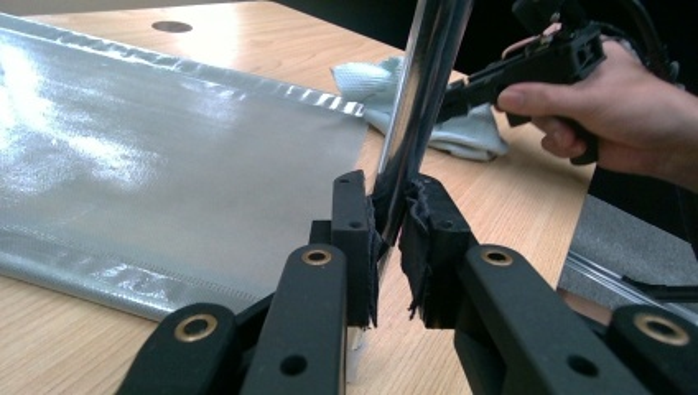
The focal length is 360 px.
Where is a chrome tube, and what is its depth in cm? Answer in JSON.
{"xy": [430, 61], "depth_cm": 7.9}
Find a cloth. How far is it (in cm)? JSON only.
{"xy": [463, 135], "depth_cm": 31.2}
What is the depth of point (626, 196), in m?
1.187
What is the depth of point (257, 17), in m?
0.567
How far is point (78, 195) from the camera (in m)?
0.209
